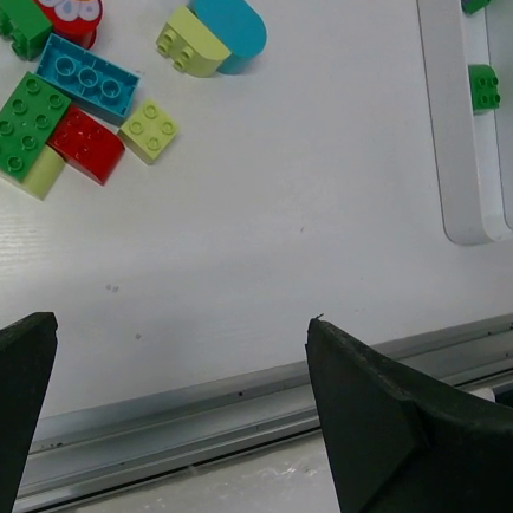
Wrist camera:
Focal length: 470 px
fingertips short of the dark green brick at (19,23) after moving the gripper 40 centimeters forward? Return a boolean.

False

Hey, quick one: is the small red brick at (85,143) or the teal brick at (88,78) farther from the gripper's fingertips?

The teal brick.

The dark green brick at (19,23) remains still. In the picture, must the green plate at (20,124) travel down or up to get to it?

Up.

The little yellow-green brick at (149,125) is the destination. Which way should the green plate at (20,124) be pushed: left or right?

Right.

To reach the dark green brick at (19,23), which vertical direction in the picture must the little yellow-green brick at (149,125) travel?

Up.

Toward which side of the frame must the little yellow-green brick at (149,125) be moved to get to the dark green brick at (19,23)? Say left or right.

Left.

